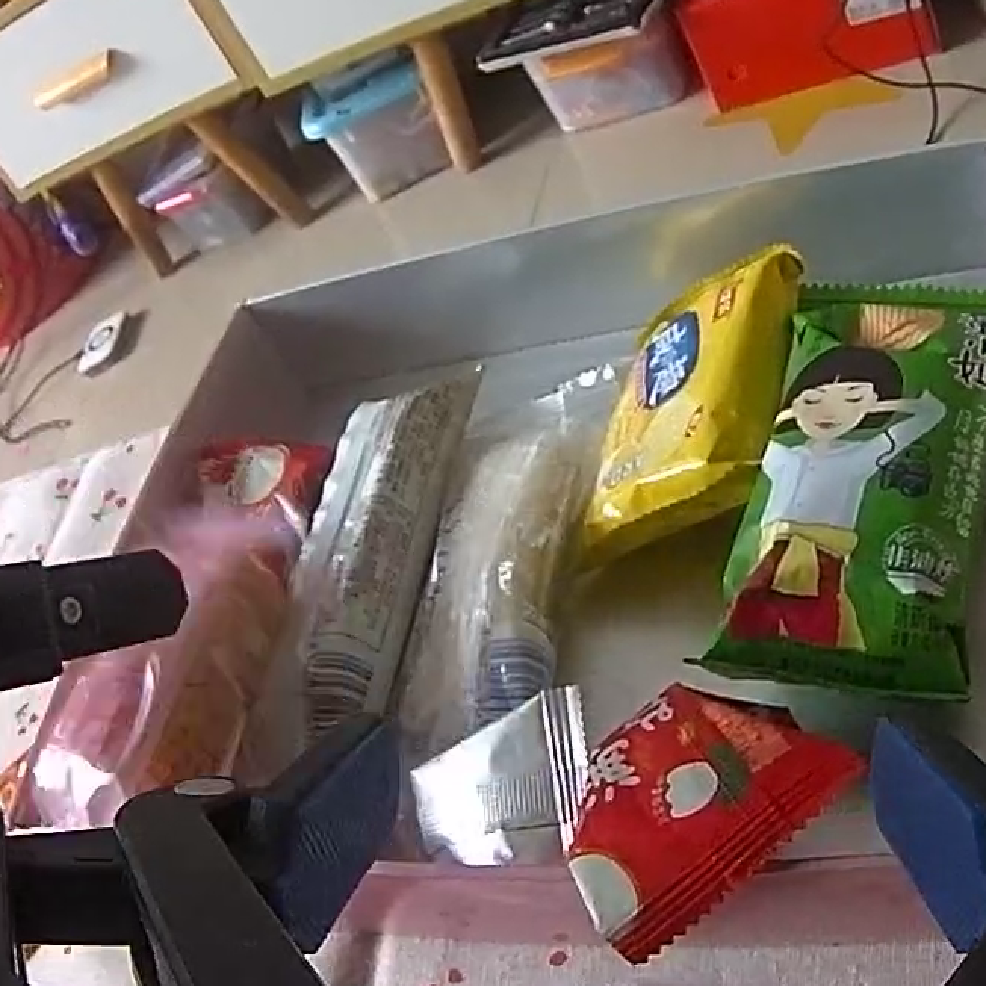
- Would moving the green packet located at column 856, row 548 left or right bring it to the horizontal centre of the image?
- left
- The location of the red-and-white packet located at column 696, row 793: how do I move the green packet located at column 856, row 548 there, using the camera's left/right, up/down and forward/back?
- left: 3.2cm, down: 3.9cm, back: 2.9cm
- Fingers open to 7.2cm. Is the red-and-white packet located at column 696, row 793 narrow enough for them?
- yes
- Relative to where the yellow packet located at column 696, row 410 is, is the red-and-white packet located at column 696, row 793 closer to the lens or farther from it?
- closer
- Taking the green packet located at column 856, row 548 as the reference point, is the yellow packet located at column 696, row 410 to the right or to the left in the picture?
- left
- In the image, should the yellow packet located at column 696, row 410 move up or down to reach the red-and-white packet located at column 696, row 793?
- down
